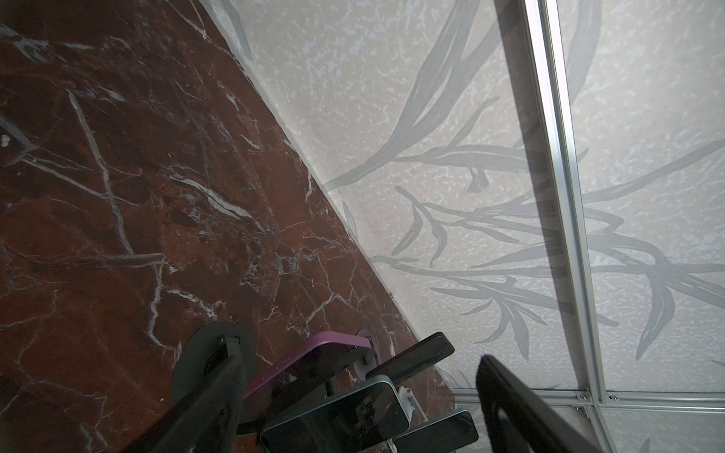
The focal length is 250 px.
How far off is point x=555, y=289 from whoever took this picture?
555 millimeters.
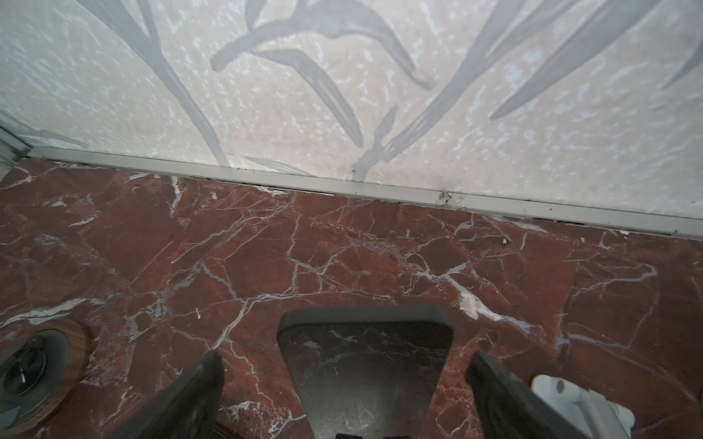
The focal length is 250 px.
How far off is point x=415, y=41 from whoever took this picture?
198 millimeters.
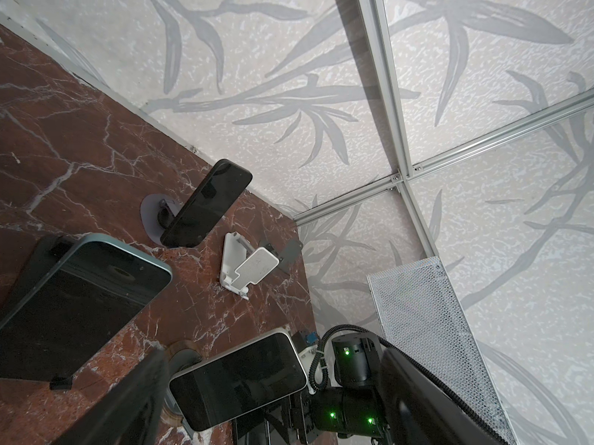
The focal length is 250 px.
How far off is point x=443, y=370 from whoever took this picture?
619 millimeters.
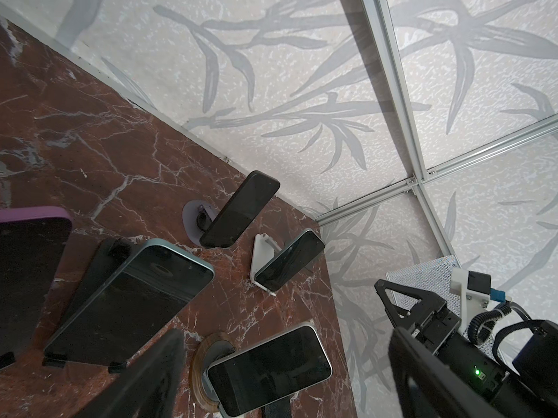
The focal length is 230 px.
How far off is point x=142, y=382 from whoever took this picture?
71 millimeters.
